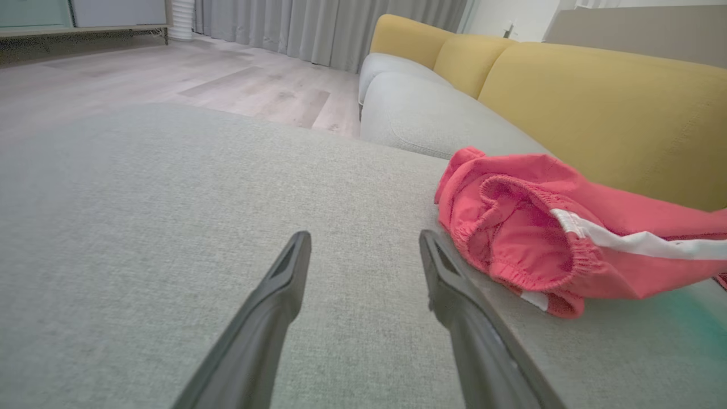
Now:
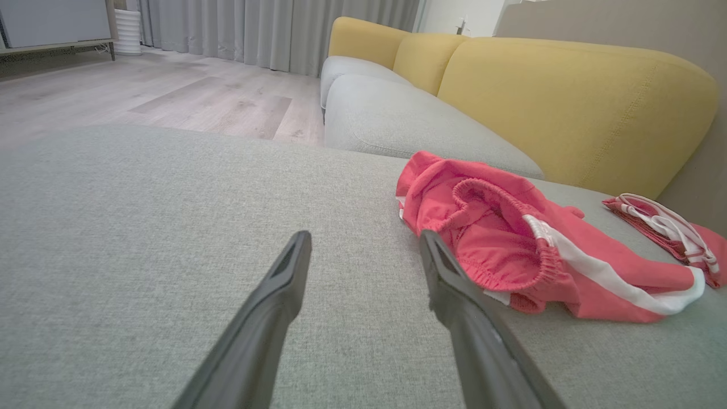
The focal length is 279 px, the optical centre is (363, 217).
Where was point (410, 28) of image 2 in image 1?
[455, 29]
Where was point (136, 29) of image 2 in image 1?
[190, 16]
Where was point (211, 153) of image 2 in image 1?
[262, 137]
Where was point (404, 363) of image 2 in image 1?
[441, 351]
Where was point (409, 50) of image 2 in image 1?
[452, 52]
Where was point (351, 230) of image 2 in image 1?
[393, 222]
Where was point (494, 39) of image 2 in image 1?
[543, 45]
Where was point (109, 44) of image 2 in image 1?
[164, 29]
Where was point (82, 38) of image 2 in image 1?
[139, 22]
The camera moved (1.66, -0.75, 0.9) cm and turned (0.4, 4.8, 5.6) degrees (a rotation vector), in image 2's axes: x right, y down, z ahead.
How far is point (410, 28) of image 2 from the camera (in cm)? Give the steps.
In image 1: (455, 29)
Lens distortion: small
Without the rotation = (455, 29) rotated by (-0.4, -4.8, -5.6) degrees = (411, 29)
Shift in x = 411 - 410 = 1 px, too small to triangulate
Depth by eye ~ 324.4 cm
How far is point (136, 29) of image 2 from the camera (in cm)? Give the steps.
In image 1: (190, 16)
Lens distortion: too large to triangulate
Depth by eye ~ 234.3 cm
